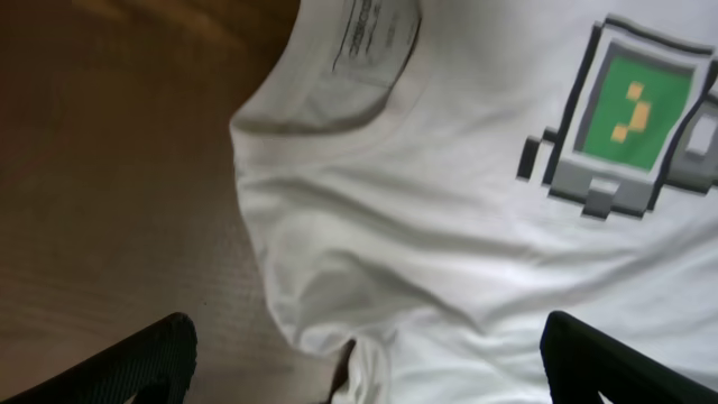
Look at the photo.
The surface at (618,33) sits 21 cm from the camera.
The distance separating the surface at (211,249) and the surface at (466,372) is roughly 18 cm.
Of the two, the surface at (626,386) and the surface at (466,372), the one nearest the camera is the surface at (626,386).
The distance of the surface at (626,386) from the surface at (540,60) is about 19 cm.
